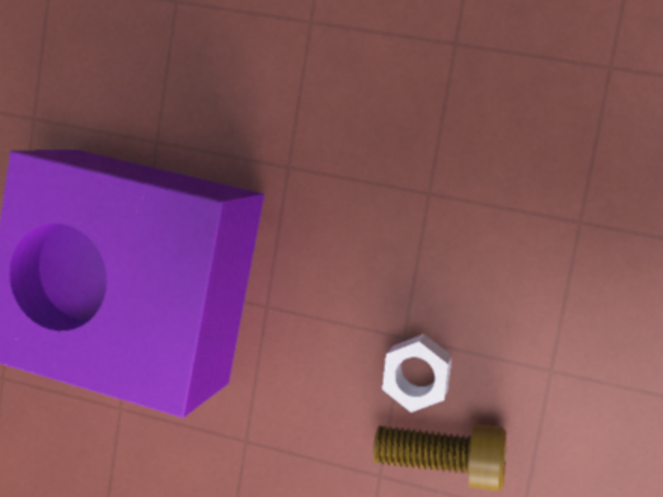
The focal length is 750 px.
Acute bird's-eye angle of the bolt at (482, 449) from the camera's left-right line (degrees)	2
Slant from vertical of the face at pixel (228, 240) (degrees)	0
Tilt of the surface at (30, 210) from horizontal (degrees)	0
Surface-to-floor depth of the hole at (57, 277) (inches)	0.5
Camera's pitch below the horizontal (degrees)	72
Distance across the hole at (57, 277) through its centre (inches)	1.3
